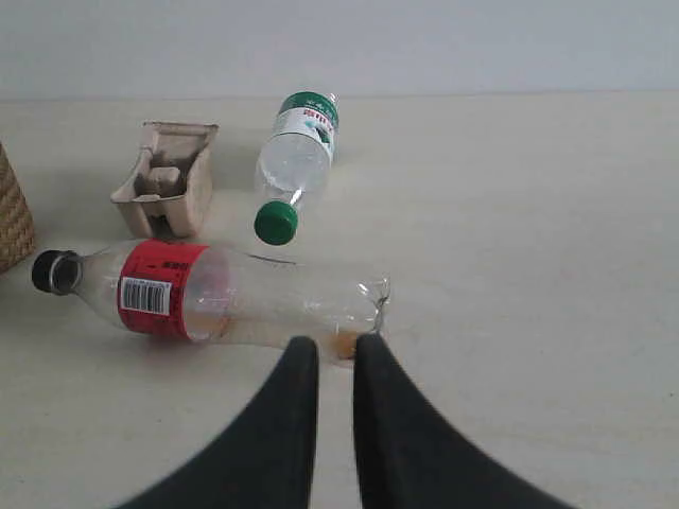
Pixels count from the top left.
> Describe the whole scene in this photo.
Two clear plastic bottles lie on a pale surface, one with a red label and a dark cap and the other with a green cap. Near them is a beige molded object that looks like a piece of pulp packaging, and part of something woven and brown shows at the left edge. Two dark gripper fingers reach in from the bottom.
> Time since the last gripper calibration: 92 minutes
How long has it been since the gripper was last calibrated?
It has been 92 minutes since the last gripper calibration.
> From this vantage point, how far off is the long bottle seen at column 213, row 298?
roughly 0.350 meters
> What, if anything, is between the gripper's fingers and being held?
Nothing is being held.
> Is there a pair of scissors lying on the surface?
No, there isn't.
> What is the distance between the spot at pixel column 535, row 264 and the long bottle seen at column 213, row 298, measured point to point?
roughly 0.237 meters
